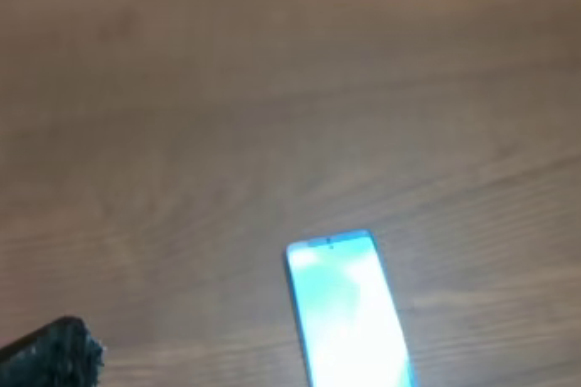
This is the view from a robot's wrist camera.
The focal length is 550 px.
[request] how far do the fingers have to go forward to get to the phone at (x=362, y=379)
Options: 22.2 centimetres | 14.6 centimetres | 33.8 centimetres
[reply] 22.2 centimetres
